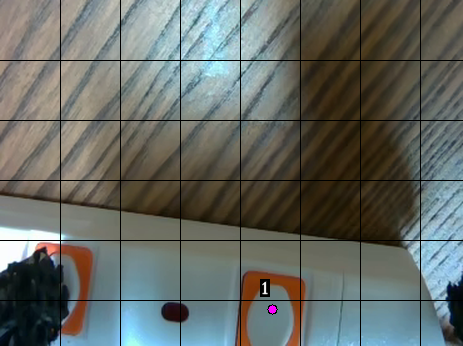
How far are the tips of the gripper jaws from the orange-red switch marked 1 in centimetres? 1.0
